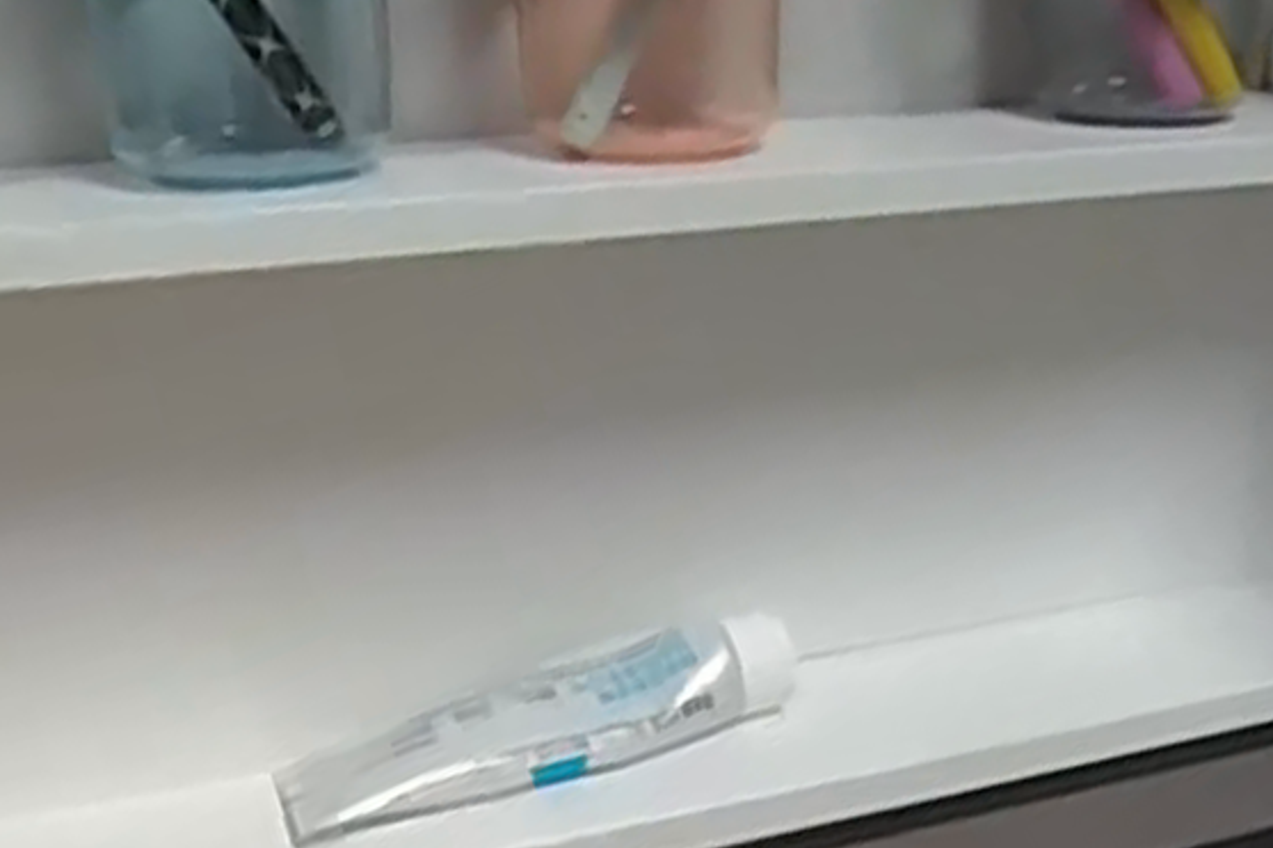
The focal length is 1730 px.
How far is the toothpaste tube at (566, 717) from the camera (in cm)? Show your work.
Edges: (278, 805), (793, 653)
Actual size ≈ 17.0 cm
Apparent size = √((793 − 278)² + (805 − 653)²) = 537 px
Distance from the camera = focal length × actual size / apparent size = 1730 × 17.0 / 537 = 54.8 cm
